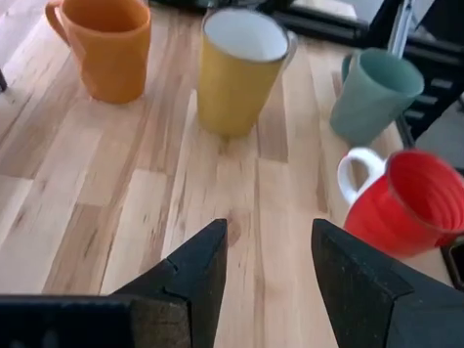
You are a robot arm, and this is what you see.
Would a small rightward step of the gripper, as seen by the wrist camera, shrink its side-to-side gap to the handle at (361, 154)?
Yes.
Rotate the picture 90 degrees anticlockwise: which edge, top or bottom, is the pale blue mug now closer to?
Top.
